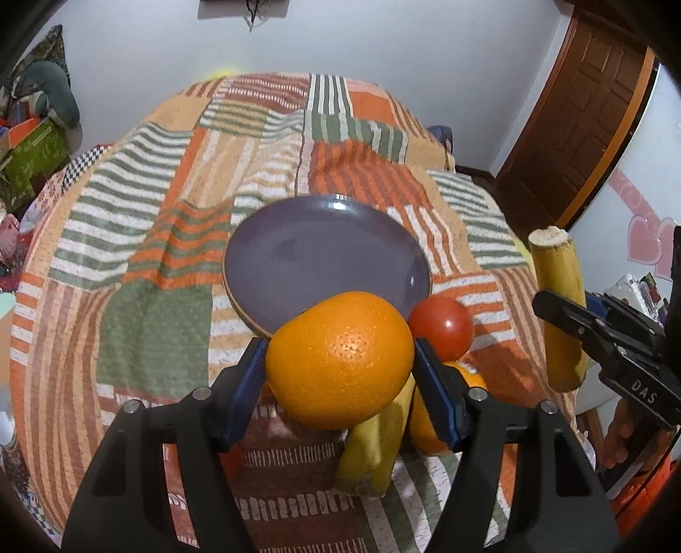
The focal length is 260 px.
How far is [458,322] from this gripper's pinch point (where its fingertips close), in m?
0.082

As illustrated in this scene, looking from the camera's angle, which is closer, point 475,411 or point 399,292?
point 475,411

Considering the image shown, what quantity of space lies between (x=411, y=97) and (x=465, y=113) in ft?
1.547

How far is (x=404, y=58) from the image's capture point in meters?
1.026

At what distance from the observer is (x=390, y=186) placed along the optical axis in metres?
0.353

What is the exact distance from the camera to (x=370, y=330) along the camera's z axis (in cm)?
9.2

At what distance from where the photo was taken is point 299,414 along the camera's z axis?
0.087 metres

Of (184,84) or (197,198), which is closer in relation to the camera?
(197,198)

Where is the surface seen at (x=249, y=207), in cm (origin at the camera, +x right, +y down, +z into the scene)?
(-10.1, -7.3, 26.7)

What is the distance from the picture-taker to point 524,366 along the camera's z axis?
212mm

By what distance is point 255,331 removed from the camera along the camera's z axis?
0.611ft

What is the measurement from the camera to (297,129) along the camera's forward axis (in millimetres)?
396

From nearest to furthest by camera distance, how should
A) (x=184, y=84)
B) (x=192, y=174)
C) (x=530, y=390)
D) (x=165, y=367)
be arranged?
(x=165, y=367) < (x=530, y=390) < (x=192, y=174) < (x=184, y=84)

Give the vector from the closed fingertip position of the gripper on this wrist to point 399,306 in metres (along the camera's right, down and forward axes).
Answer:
(0.051, -0.007, 0.095)

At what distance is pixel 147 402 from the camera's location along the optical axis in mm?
128

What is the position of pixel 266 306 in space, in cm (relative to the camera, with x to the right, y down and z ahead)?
(-6.0, 2.5, 20.1)

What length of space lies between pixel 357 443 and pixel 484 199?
1.542 feet

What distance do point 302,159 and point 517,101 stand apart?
2094mm

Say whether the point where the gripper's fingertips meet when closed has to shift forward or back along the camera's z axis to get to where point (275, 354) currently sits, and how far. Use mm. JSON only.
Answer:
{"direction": "back", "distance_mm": 36}

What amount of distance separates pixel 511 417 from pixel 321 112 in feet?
1.851

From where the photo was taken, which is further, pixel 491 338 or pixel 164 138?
pixel 164 138

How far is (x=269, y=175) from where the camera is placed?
30.1 cm

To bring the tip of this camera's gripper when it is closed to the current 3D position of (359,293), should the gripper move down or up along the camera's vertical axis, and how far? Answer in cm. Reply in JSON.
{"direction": "up", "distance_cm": 2.7}

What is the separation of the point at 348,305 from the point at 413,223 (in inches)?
9.33

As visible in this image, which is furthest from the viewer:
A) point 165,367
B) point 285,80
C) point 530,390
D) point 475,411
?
point 285,80

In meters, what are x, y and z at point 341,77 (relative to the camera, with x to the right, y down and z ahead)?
(-0.001, -0.564, 0.596)

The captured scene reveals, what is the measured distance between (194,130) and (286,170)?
201 mm
